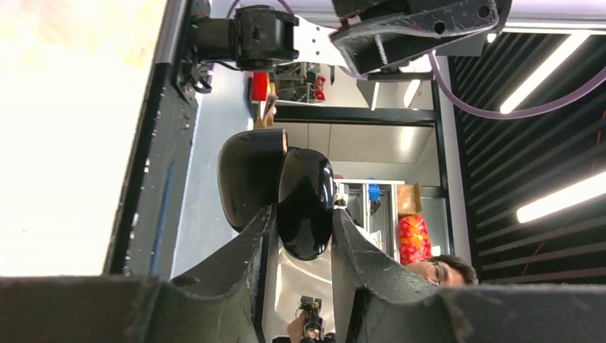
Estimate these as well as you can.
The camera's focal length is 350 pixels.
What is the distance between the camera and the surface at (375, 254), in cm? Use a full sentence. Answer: Along the camera's viewing axis, the surface at (375, 254) is 9.7 cm out.
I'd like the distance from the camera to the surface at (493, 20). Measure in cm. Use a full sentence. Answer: The range from the camera to the surface at (493, 20) is 22.9 cm.
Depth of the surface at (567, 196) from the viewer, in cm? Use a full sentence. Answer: The surface at (567, 196) has a depth from the camera of 270.6 cm.
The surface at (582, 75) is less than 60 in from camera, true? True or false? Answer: False.
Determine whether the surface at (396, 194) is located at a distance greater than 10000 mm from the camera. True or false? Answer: False.
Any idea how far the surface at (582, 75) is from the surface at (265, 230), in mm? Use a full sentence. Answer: Going straight from the surface at (582, 75) to the surface at (265, 230) covers 3509 mm.
